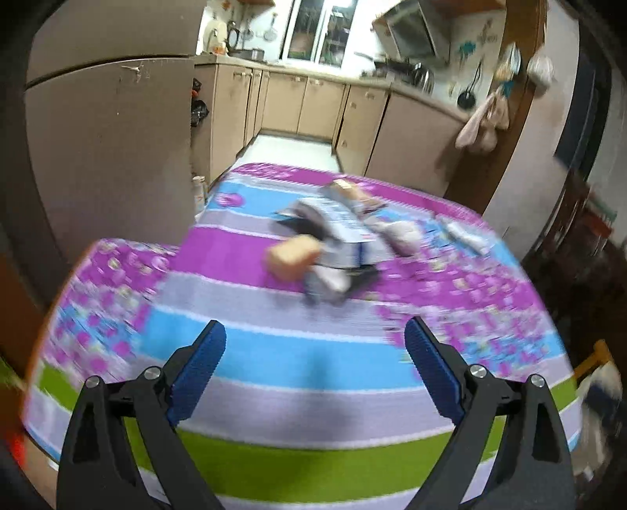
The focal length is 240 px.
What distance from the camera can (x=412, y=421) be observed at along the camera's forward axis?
0.491 feet

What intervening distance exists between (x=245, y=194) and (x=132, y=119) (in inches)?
14.41

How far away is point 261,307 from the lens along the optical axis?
206 mm

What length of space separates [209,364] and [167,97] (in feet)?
2.245

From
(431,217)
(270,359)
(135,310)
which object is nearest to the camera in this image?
(270,359)

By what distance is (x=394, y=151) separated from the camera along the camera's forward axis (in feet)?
3.559

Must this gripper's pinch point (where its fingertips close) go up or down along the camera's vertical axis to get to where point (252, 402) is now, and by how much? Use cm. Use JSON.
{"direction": "down", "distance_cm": 6.6}

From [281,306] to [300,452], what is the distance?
0.125m

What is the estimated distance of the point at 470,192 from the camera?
104.3 cm

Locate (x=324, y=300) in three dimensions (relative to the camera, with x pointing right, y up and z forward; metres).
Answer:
(0.008, -0.039, 0.226)

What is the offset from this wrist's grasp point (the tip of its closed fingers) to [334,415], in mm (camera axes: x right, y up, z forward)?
(13, -79, 18)

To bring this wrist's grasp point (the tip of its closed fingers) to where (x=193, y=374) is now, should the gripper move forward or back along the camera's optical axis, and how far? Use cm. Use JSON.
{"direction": "back", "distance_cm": 5.5}

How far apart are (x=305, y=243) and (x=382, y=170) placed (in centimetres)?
108.8

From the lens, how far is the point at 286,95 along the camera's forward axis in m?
2.073

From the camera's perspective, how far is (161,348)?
15.3 cm

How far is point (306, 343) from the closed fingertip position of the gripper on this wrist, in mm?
69

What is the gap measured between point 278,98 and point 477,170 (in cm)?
207.4

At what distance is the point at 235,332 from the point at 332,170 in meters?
1.894

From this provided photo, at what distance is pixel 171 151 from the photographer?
0.569 m

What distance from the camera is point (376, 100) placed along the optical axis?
1.018 metres

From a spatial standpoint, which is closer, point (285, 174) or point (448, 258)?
point (448, 258)

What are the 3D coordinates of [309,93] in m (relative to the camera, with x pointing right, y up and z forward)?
(-0.071, 1.716, 2.060)

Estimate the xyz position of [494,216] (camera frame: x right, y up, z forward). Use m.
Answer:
(0.942, 0.229, 1.002)

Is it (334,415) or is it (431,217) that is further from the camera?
(431,217)

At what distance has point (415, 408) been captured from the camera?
0.158 m

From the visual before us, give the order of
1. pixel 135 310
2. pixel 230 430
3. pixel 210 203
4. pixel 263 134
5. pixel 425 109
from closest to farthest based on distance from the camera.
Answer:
pixel 230 430, pixel 135 310, pixel 210 203, pixel 425 109, pixel 263 134

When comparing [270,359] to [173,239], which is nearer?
[270,359]
